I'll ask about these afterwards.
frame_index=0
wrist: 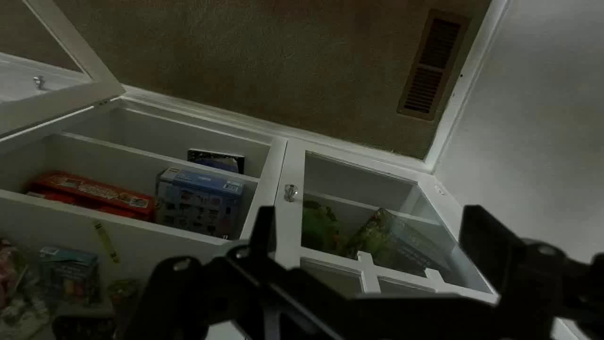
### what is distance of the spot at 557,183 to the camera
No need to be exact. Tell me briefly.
The spot at 557,183 sits about 67 centimetres away.

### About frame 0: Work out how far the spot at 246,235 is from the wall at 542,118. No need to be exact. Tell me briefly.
68 centimetres or so.

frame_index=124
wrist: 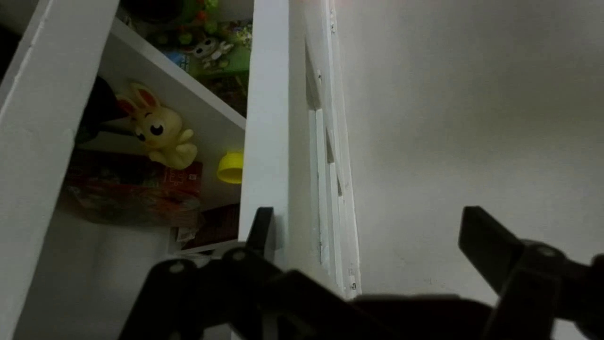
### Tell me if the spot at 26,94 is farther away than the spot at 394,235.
no

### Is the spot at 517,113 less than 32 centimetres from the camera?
no

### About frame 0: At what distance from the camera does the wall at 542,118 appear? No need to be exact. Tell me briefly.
The depth is 75 centimetres.

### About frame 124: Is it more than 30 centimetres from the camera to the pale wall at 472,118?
yes

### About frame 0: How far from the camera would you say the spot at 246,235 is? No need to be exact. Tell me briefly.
The depth is 60 centimetres.

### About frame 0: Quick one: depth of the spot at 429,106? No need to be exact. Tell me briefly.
It's roughly 117 centimetres from the lens.

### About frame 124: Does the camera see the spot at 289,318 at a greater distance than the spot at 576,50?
no

